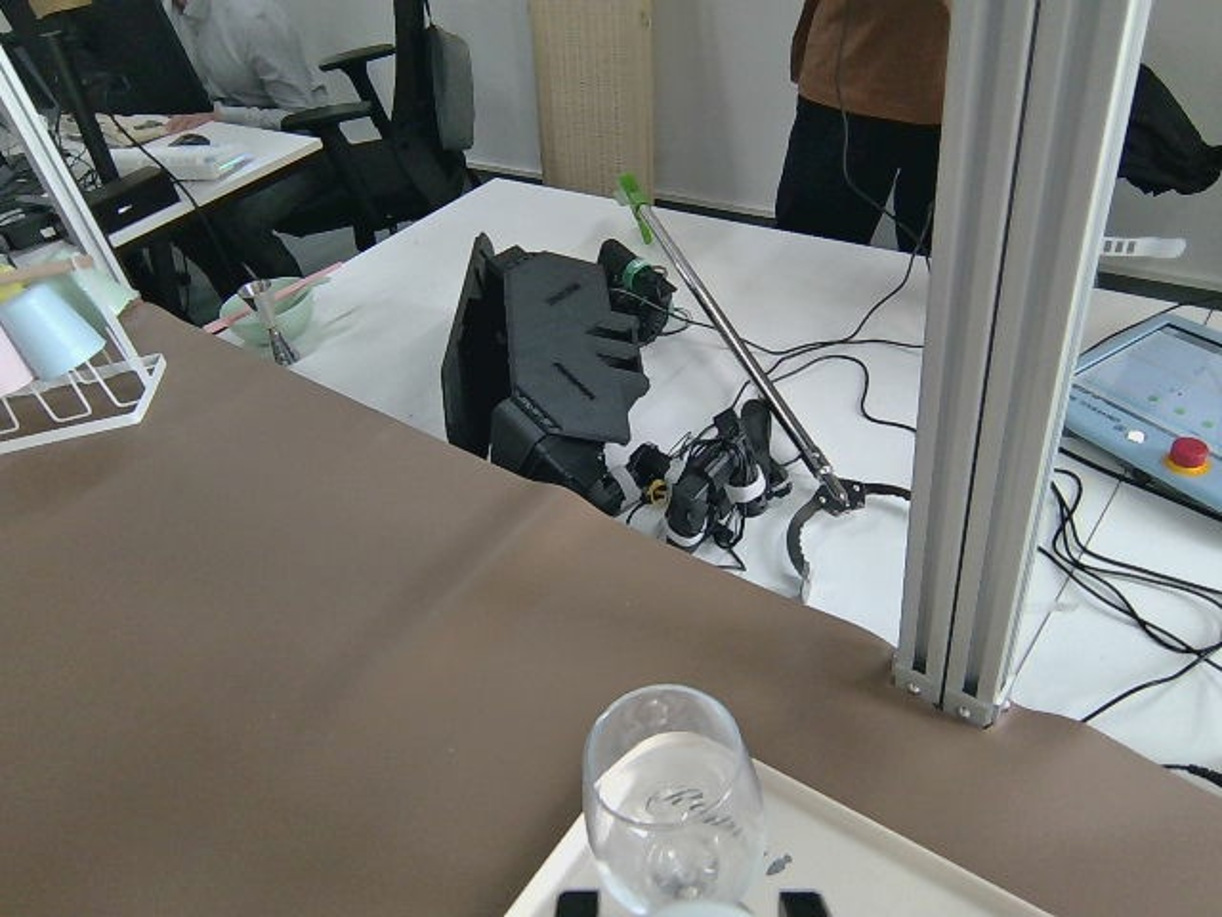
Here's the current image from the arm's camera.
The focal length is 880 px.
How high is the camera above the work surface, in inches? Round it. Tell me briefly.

It's 20 in up.

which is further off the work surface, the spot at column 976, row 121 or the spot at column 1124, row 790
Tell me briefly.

It's the spot at column 976, row 121.

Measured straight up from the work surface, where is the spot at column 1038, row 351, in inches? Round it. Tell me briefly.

It's 11 in up.

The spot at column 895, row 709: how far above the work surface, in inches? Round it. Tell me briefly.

It's 0 in up.

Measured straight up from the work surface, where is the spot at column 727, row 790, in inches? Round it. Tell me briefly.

Its height is 8 in.

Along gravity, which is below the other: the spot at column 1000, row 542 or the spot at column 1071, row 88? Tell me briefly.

The spot at column 1000, row 542 is lower.

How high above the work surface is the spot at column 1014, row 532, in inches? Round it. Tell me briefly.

Its height is 7 in.

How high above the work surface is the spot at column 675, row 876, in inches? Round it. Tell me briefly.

Its height is 6 in.

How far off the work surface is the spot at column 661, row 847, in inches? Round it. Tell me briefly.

It's 7 in up.

